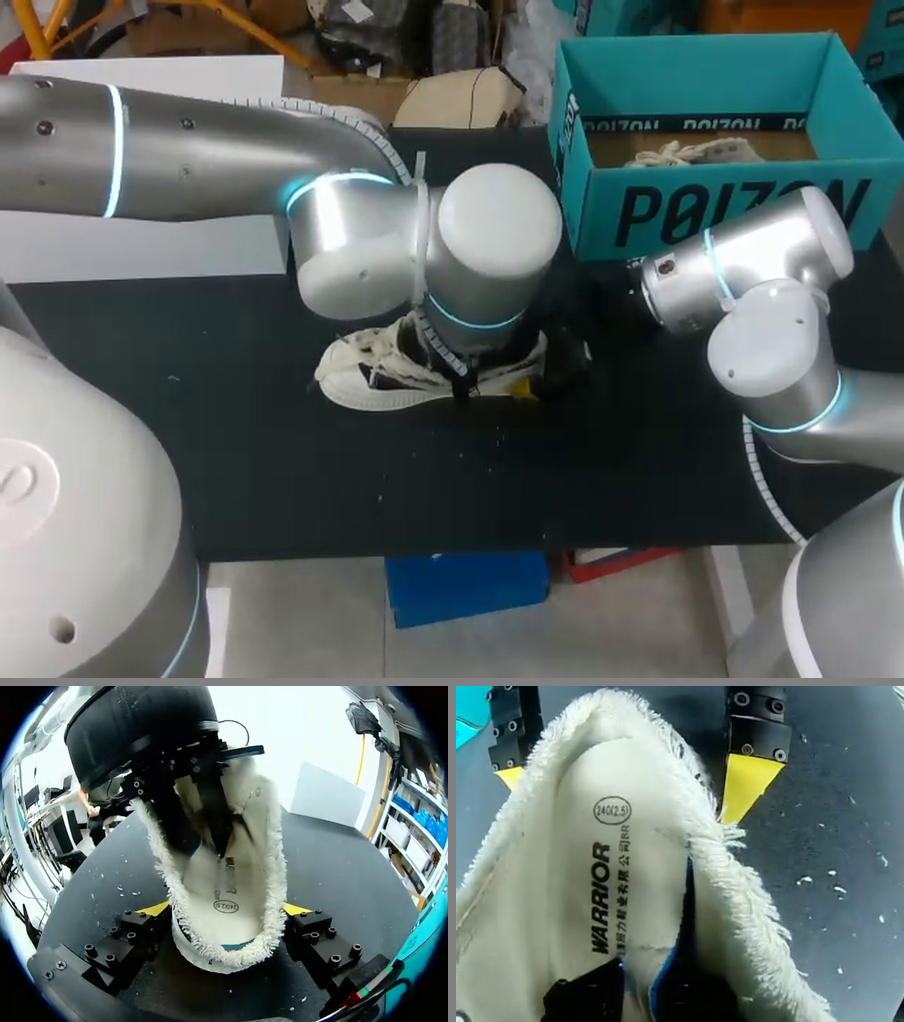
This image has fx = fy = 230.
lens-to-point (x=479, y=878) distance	51 mm.
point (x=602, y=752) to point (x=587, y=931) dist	80 mm.
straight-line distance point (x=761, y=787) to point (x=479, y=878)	98 mm.
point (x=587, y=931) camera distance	92 mm.
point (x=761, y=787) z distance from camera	74 mm.
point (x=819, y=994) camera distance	87 mm.
